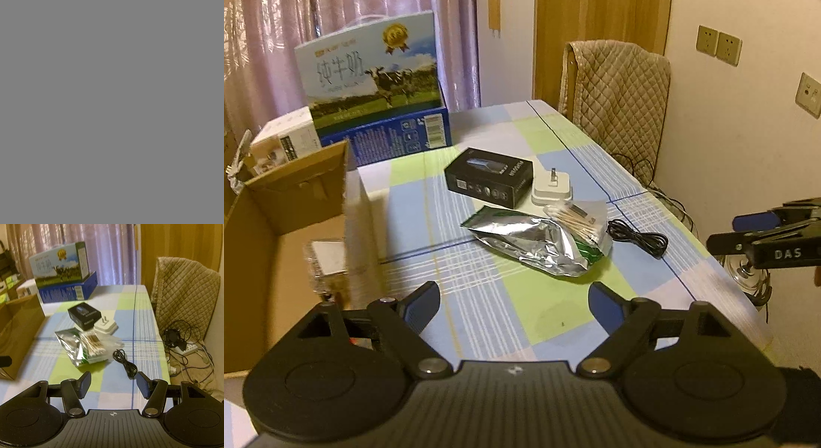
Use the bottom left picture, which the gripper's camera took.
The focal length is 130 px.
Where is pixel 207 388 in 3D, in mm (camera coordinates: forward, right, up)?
(515, 519, -276)

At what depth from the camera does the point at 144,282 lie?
0.695 m

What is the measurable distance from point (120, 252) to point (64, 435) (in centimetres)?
157.0

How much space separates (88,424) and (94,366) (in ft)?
0.954

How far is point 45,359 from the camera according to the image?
0.361m

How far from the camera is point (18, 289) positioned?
1.950 feet

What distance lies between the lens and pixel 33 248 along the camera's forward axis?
124.8 centimetres

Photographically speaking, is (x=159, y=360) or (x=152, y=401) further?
(x=159, y=360)

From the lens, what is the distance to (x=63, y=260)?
479 mm

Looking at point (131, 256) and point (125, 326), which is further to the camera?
point (131, 256)

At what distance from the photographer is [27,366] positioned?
34.3 centimetres

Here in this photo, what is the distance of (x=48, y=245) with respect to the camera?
1.235 m

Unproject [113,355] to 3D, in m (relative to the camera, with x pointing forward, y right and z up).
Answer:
(0.345, 0.003, -0.052)

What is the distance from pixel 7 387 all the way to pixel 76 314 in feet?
1.150

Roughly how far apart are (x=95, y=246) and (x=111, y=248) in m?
0.200

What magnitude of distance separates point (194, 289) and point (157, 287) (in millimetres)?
220

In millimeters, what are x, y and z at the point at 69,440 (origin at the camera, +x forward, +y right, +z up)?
(35, -17, -40)

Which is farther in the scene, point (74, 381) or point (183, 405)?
point (74, 381)

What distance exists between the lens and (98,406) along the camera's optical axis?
0.249 meters

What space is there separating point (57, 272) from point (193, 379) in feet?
2.906

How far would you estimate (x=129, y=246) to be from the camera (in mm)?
1163

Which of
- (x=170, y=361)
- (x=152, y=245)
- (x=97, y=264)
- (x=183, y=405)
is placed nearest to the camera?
(x=183, y=405)

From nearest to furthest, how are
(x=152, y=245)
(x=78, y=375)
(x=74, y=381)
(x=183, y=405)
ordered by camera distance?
(x=183, y=405), (x=74, y=381), (x=78, y=375), (x=152, y=245)
